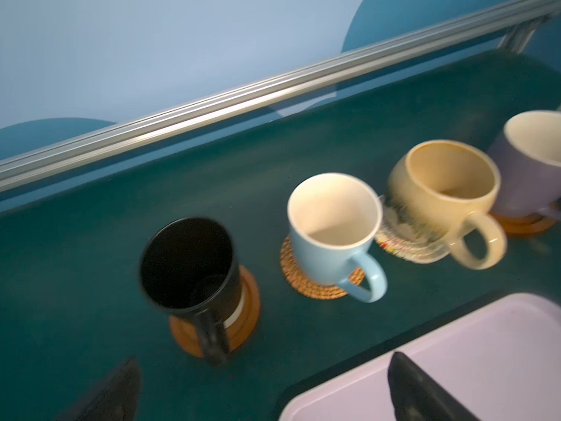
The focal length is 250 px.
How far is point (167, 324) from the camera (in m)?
0.298
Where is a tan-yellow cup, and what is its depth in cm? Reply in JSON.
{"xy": [444, 180], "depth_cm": 30.2}
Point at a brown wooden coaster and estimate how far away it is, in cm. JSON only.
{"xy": [308, 288], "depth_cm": 29.9}
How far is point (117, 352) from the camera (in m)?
0.288
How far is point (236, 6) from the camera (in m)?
0.350
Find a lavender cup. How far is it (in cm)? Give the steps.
Location: (550, 150)
Edge pixels: (548, 111), (555, 219)
Span in the image = sqrt((555 - 548)^2 + (219 - 111)^2) = 108 px
Real span ≈ 11.6 cm
Depth = focal length * real span / span in the image = 250 * 11.6 / 108 = 26.9 cm
